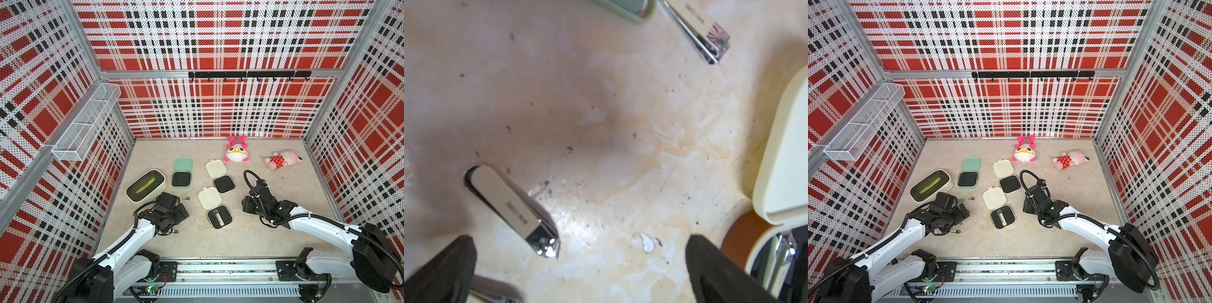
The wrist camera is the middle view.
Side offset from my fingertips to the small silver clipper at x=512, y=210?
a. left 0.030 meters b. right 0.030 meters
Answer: a
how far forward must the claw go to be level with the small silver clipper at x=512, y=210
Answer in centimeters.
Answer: 1.2 centimeters
